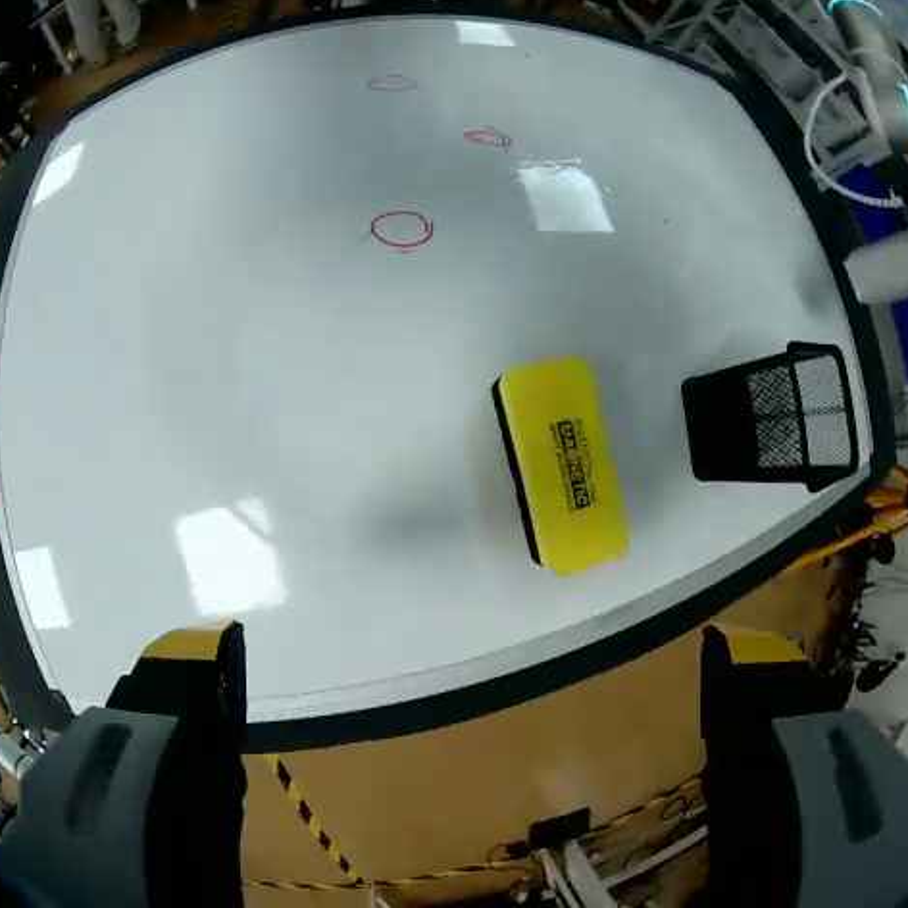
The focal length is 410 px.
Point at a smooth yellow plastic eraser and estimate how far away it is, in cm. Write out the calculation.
Location: (551, 422)
Endpoints: (539, 362), (587, 568)
Size in the image = √((587 - 539)² + (568 - 362)²) = 212 px
Real size ≈ 11.0 cm
Depth = focal length · real size / size in the image = 410 · 11.0 / 212 = 21.3 cm
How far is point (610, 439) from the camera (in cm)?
23.7
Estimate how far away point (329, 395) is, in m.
0.203
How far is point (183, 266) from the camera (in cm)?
18.4
